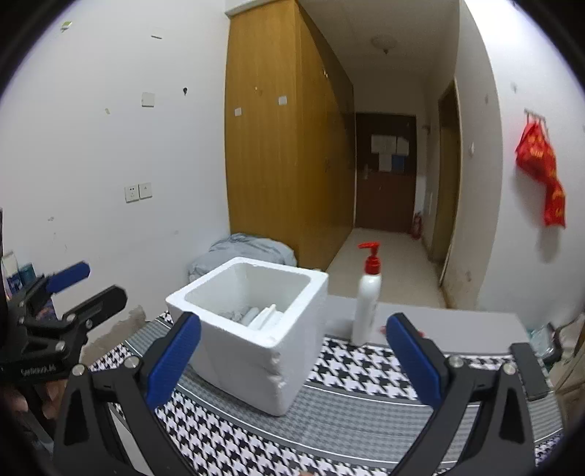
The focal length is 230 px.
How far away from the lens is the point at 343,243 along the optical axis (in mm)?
3122

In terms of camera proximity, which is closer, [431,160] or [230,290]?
[230,290]

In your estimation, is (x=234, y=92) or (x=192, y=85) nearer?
(x=192, y=85)

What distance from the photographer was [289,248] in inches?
60.72

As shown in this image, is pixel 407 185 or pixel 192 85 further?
pixel 407 185

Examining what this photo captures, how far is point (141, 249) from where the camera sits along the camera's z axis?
1.03m

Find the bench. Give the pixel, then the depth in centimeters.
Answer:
(365, 406), 26.3 centimeters

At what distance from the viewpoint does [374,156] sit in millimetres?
3312

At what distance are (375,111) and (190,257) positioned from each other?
3.52 metres

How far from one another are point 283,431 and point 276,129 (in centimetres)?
150.6

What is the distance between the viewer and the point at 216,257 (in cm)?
142.2

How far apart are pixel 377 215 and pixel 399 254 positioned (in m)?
1.11

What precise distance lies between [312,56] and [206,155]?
1191 mm

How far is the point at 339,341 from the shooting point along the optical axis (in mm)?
409

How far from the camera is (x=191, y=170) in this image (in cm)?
127.6

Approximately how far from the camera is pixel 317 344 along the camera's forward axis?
0.34 meters

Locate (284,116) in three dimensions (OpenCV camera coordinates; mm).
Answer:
(-57, -859, 1268)

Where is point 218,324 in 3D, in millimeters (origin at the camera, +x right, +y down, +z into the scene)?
(-82, 82, 227)
